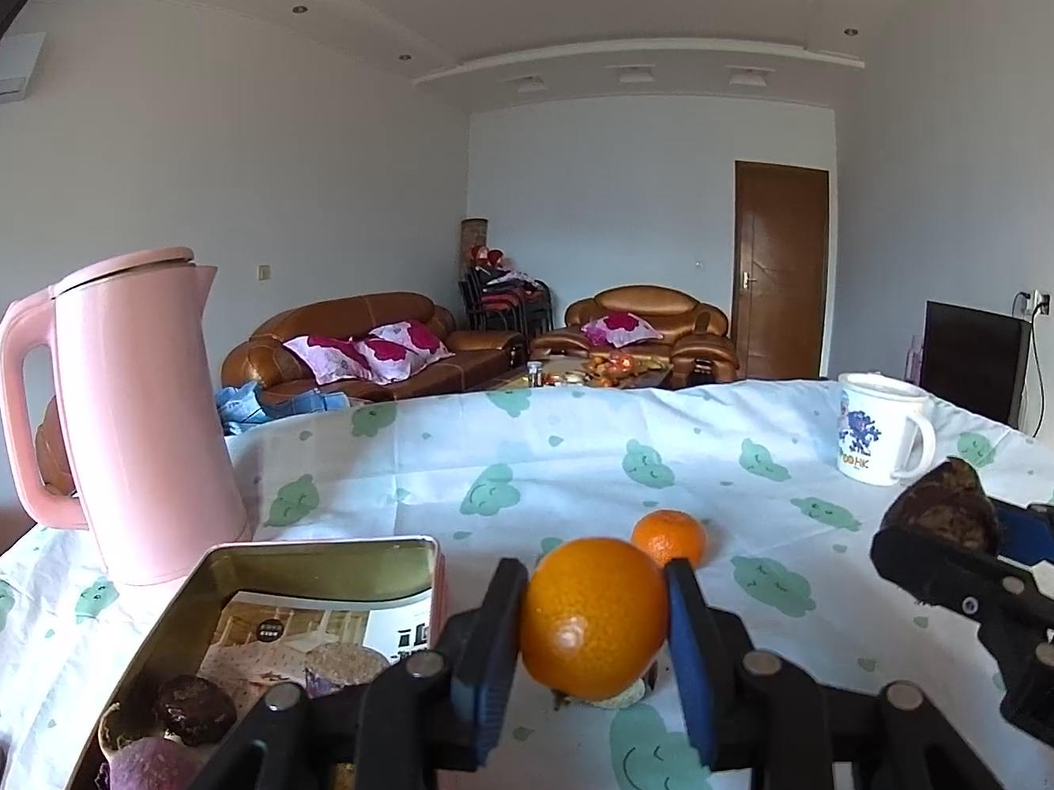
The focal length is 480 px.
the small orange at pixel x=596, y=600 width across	3.2 cm.
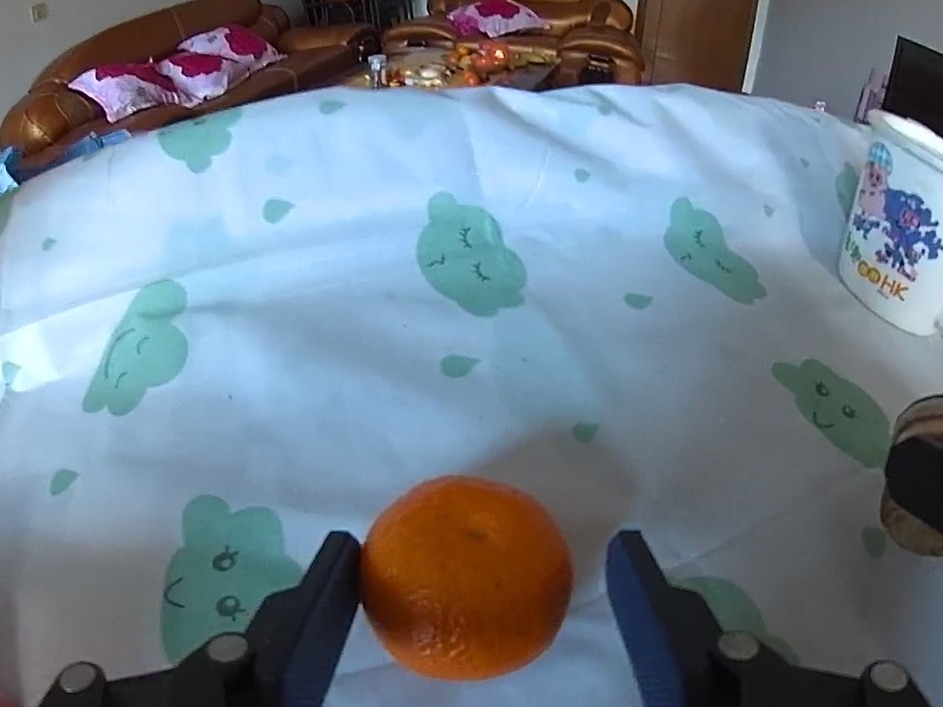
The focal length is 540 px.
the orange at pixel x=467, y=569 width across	4.4 cm.
